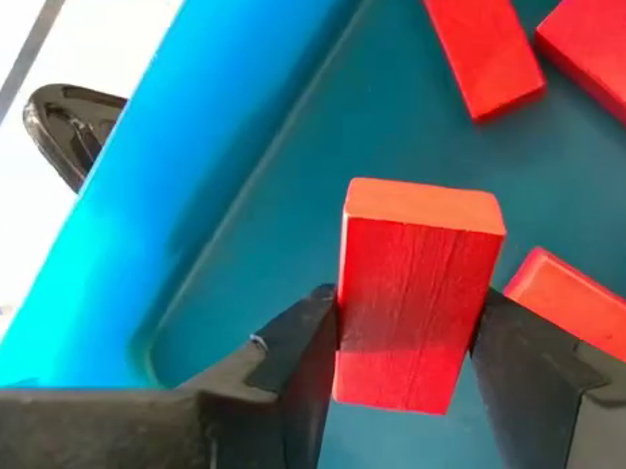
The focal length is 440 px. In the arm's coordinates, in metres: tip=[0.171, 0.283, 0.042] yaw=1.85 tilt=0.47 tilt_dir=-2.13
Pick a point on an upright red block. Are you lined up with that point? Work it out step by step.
Upright red block: at (412, 307)
Going straight down, the gripper lands at: (408, 306)
Gap right in the image ≈ 0.005 m
Gap up in the image ≈ 0.002 m
Image right, in the arm's axes = (cos(yaw), sin(yaw)) = (cos(1.85), sin(1.85)) = (-0.276, 0.961)
Image up, in the arm's axes = (-sin(yaw), cos(yaw)) = (-0.961, -0.276)
Move = gap right * image right + gap up * image up = 0.005 * (-0.276, 0.961) + 0.002 * (-0.961, -0.276) = (-0.003, 0.004) m
Goal = tip + move = (0.171, 0.283) + (-0.003, 0.004) = (0.168, 0.287) m
Distance to move = sqrt((-0.003)^2 + 0.004^2) = 0.005 m
Lined up (within 0.02 m)? 0.005 < 0.02, so yes
